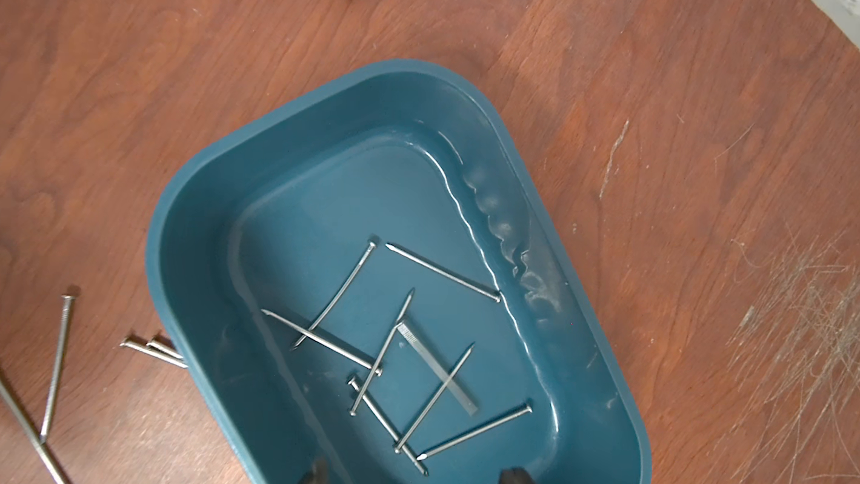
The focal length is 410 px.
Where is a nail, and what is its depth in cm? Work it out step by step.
Location: (516, 413)
Opposite edges: (419, 459), (530, 406)
Size in pixels = √((530 − 419)² + (459 − 406)²) = 123 px
Actual size ≈ 7.6 cm
Distance = focal length × actual size ÷ size in pixels = 410 × 7.6 ÷ 123 = 25.3 cm
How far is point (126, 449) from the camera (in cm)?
22.2
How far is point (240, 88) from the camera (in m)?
0.23
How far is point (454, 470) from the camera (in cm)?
25.0
